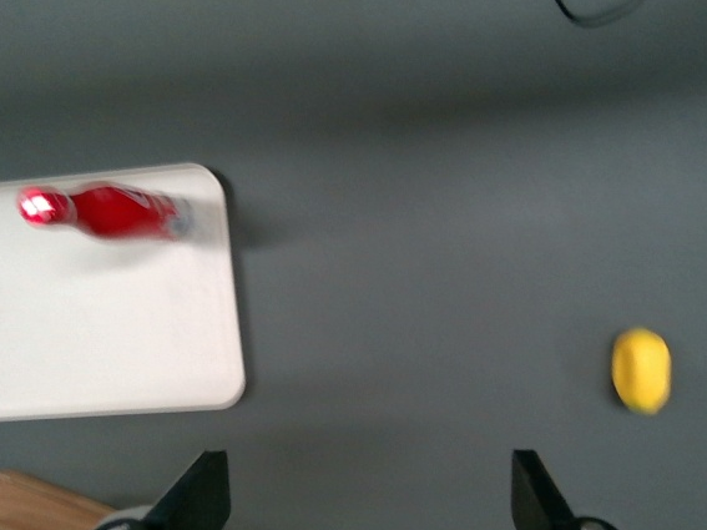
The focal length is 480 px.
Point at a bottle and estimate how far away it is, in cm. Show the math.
Position in the image: (105, 210)
Opposite edges: (104, 183), (104, 237)
Size in pixels = 237 − 183 = 54 px
Actual size ≈ 4.5 cm
Depth = focal length × actual size / size in pixels = 480 × 4.5 / 54 = 40.0 cm
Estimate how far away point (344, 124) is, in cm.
51.2
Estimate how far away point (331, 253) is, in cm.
52.4
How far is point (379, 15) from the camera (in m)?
0.500
